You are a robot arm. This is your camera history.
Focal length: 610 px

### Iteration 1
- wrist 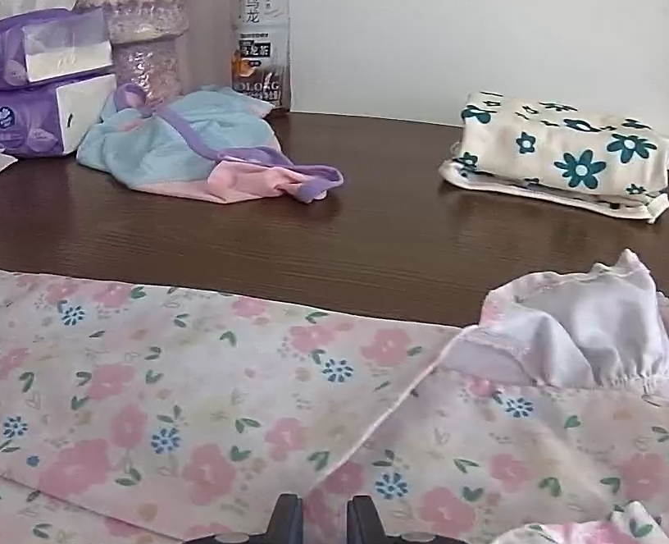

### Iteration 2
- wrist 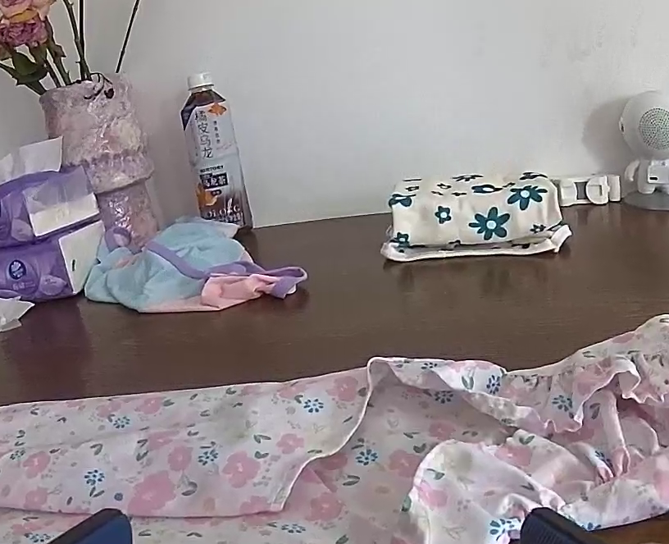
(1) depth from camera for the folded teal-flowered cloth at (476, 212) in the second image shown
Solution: 53.6 centimeters.
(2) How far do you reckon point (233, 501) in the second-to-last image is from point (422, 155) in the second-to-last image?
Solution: About 40.4 centimeters apart.
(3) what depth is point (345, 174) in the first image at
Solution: It's 46.3 centimeters away.
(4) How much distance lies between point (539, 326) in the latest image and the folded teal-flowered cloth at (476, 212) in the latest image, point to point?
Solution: approx 17.4 centimeters
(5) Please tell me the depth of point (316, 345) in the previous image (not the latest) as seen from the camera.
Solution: Somewhere near 21.8 centimeters.
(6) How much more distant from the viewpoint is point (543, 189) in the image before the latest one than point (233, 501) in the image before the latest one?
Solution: by 26.5 centimeters
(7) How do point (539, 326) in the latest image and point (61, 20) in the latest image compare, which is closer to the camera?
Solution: Should be point (539, 326) in the latest image.
